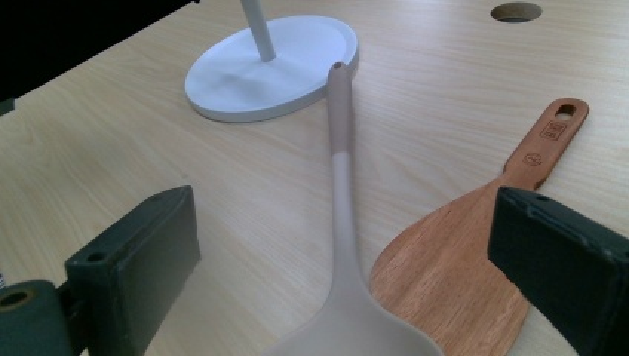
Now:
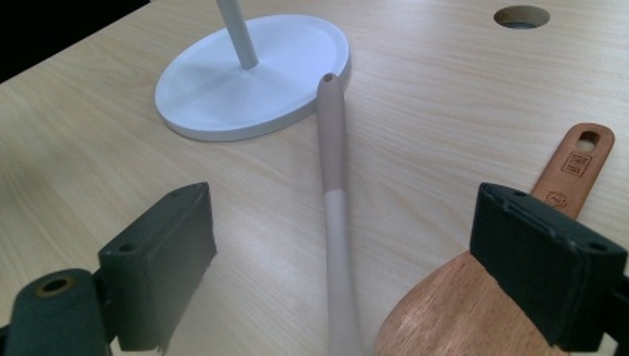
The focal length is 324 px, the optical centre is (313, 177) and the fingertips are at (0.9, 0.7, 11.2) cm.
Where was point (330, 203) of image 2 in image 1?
[337, 165]
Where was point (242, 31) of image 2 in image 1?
[263, 30]
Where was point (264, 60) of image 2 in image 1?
[281, 54]
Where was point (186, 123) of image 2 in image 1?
[212, 107]
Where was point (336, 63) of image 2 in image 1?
[344, 54]
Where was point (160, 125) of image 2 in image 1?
[190, 110]
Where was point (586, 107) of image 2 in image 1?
[567, 86]
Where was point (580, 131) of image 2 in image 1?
[559, 104]
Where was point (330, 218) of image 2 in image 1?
[336, 177]
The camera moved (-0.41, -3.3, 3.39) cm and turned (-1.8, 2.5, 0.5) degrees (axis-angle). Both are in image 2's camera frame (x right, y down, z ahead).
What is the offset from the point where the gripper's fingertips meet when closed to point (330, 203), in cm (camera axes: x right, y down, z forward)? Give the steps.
In image 1: (337, 165)
Lens distortion: small
Without the rotation = (337, 165) rotated by (1.8, -2.5, -0.5) degrees = (323, 155)
Shift in y = 155 - 203 = -48 px
Pixels from centre = 155 - 177 = -22 px
Depth = (focal length * move down - pixels from centre * move ahead) / shift = (324 * (-3.3) - (-22) * 3.39) / (-48) = (-1069.2 - (-74.58)) / (-48) = -994.62 / (-48) = 20.7 cm
Right of the camera = (x - centre x) * depth / focal length = (330 - 313) * 20.7 / 324 = 1.1 cm
Down from the camera = (y - centre y) * depth / focal length = (203 - 177) * 20.7 / 324 = 1.7 cm
Offset = (right, down, depth) - fingertips = (1.1, 1.7, 20.7) - (0.9, 0.7, 11.2) = (0.2, 1.0, 9.5) cm
Between the fingers? no
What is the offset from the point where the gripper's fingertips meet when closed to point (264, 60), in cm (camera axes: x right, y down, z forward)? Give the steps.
In image 1: (281, 54)
Lens distortion: small
Without the rotation = (281, 54) rotated by (1.8, -2.5, -0.5) degrees = (265, 42)
Shift in y = 42 - 60 = -18 px
Pixels from centre = 42 - 177 = -135 px
Depth = (focal length * move down - pixels from centre * move ahead) / shift = (324 * (-3.3) - (-135) * 3.39) / (-18) = (-1069.2 - (-457.65)) / (-18) = -611.55 / (-18) = 34.0 cm
Right of the camera = (x - centre x) * depth / focal length = (264 - 313) * 34.0 / 324 = -5.1 cm
Down from the camera = (y - centre y) * depth / focal length = (60 - 177) * 34.0 / 324 = -12.3 cm
Offset = (right, down, depth) - fingertips = (-5.1, -12.3, 34.0) - (0.9, 0.7, 11.2) = (-6.0, -13.0, 22.8) cm
Between the fingers? no
